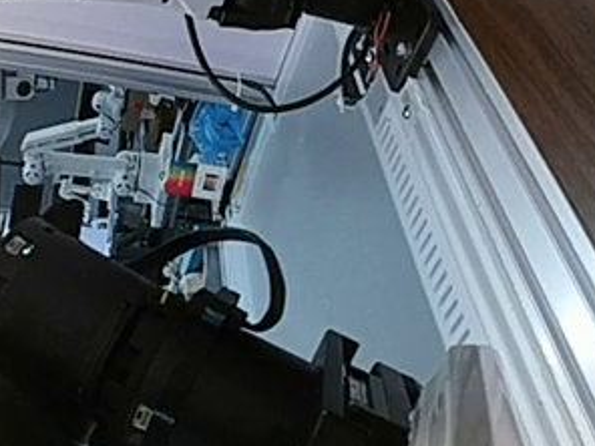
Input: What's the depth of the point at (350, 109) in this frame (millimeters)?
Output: 578 millimeters from the camera.
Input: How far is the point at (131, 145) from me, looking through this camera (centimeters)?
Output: Around 138.1 centimeters.
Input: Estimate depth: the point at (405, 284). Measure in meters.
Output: Depth: 0.451 meters.
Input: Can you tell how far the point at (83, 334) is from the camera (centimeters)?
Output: Looks like 18.1 centimeters.
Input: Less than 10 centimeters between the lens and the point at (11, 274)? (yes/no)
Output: No.
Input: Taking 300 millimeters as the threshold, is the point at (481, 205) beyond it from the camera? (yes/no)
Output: Yes.
